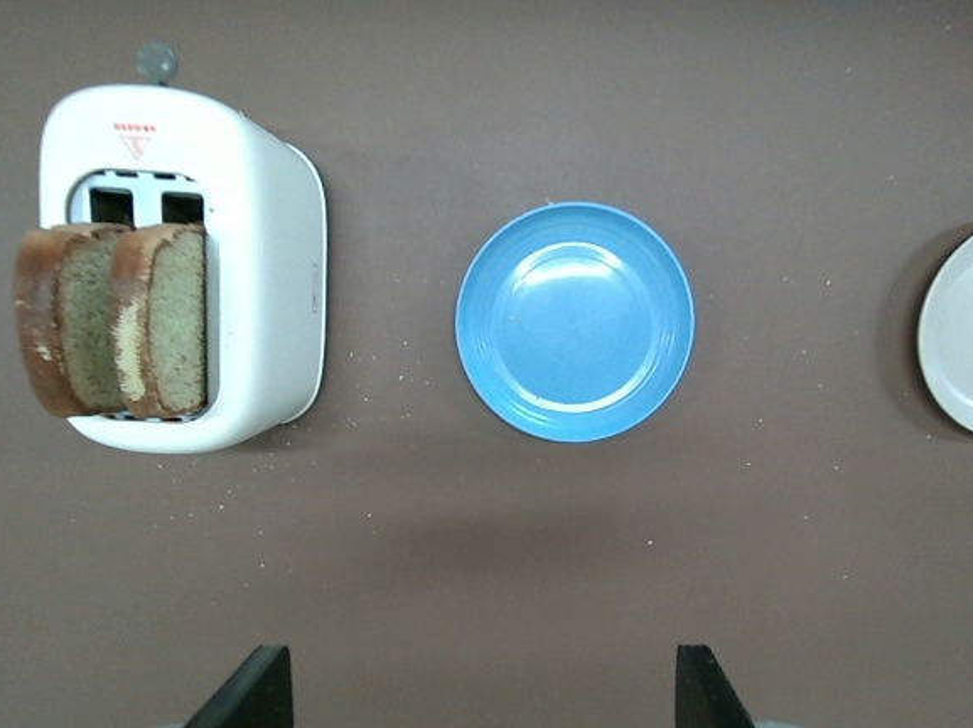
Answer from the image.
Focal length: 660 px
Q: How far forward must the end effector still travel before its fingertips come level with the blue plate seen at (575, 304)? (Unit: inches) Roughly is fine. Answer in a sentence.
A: The fingertips would come level with the blue plate seen at (575, 304) after a forward move of 16 in.
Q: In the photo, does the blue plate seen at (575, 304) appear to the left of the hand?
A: No
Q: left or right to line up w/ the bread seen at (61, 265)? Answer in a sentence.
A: Relative to the gripper, the bread seen at (61, 265) is on the left.
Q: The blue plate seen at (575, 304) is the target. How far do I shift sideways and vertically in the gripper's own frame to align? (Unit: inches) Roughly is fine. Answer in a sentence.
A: To line the gripper up with the blue plate seen at (575, 304) in its own frame, it should move 2 in to the right and 5 in up.
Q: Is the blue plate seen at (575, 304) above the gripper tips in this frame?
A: Yes.
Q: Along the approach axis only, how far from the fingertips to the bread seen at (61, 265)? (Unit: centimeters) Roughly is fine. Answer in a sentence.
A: The axial distance from the jaws to the bread seen at (61, 265) is 17 cm.
